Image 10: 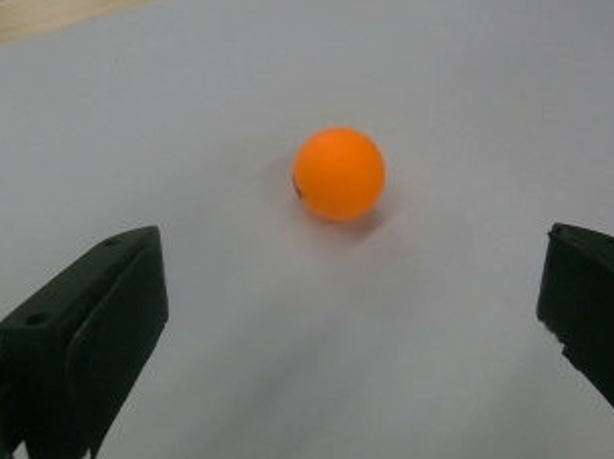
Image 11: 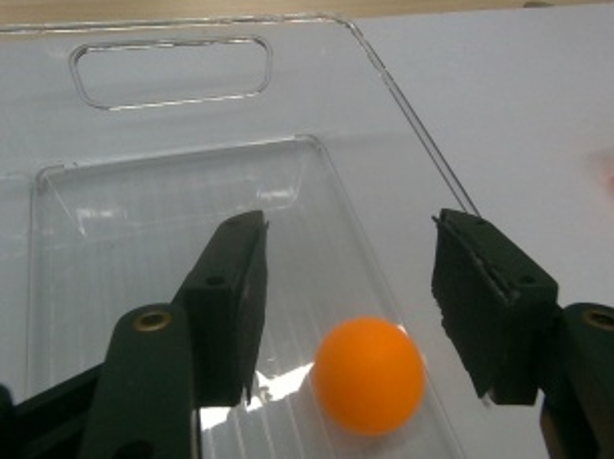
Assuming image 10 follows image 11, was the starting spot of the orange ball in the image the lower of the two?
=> yes
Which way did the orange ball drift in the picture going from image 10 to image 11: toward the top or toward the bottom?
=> toward the bottom
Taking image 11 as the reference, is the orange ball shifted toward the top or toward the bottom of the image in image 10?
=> toward the top
